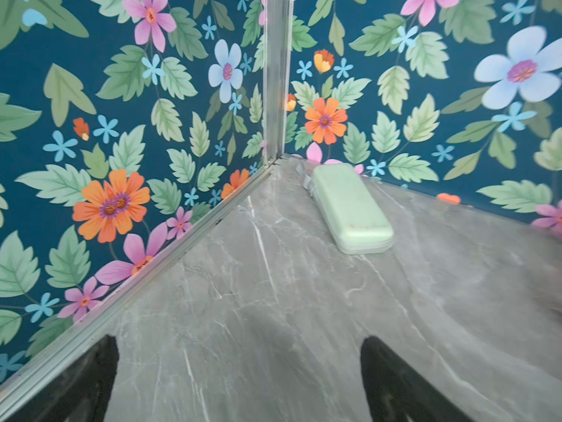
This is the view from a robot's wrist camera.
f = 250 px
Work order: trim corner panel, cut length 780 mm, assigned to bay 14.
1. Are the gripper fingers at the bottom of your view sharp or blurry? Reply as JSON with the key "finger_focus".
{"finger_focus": "blurry"}
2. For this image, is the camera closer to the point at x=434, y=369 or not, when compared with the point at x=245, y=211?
yes
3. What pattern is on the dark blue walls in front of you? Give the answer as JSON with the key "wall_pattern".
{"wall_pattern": "floral"}
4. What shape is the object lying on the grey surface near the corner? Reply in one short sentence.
It is an elongated box shape with rounded corners.
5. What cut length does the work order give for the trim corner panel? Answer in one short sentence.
The cut length is 780 mm.
